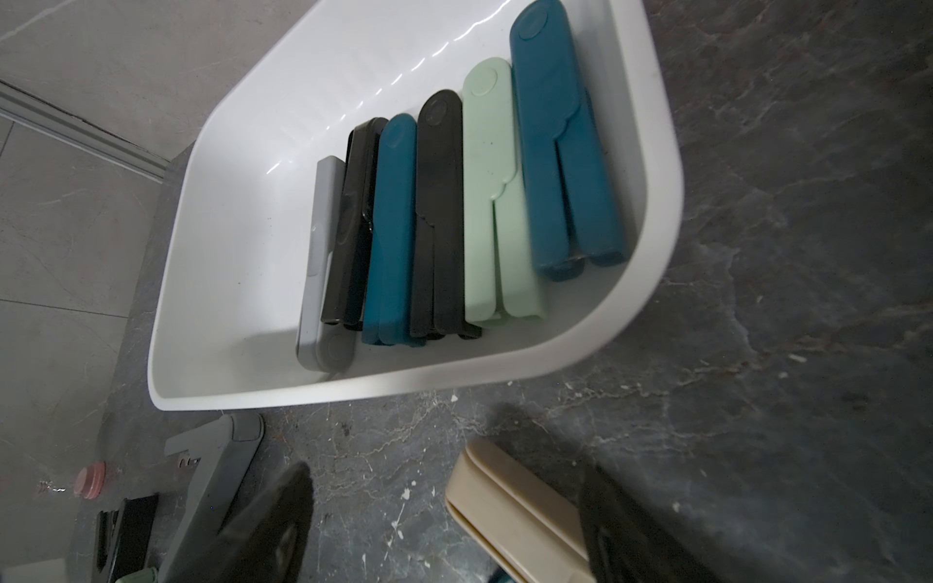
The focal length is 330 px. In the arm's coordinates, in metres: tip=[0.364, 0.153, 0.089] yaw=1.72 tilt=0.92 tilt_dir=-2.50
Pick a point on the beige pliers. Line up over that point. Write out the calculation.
Beige pliers: pixel (514, 514)
Going straight down, the gripper lands at: (536, 450)
Offset right in the picture ≈ -0.002 m
Offset up in the picture ≈ -0.020 m
Picture right, in the arm's axes = (cos(yaw), sin(yaw)) = (cos(1.72), sin(1.72)) = (-0.149, 0.989)
Picture up, in the arm's axes = (-sin(yaw), cos(yaw)) = (-0.989, -0.149)
Move = offset right * picture right + offset up * picture up = -0.002 * (-0.149, 0.989) + (-0.020) * (-0.989, -0.149) = (0.020, 0.001) m
Target = tip + move = (0.364, 0.153) + (0.020, 0.001) = (0.384, 0.154) m
Distance to move = sqrt(0.020^2 + 0.001^2) = 0.02002 m
Already lined up (within 0.02 m)? 0.02002 >= 0.02, so no
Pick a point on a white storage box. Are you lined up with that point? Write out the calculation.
White storage box: pixel (655, 201)
Going straight down, the gripper lands at: (536, 450)
Offset right in the picture ≈ 0.061 m
Offset up in the picture ≈ 0.066 m
Picture right, in the arm's axes = (cos(yaw), sin(yaw)) = (cos(1.72), sin(1.72)) = (-0.149, 0.989)
Picture up, in the arm's axes = (-sin(yaw), cos(yaw)) = (-0.989, -0.149)
Move = offset right * picture right + offset up * picture up = 0.061 * (-0.149, 0.989) + 0.066 * (-0.989, -0.149) = (-0.074, 0.050) m
Target = tip + move = (0.364, 0.153) + (-0.074, 0.050) = (0.290, 0.203) m
Distance to move = sqrt((-0.074)^2 + 0.050^2) = 0.089 m
Lined up (within 0.02 m)? 0.089 >= 0.02, so no
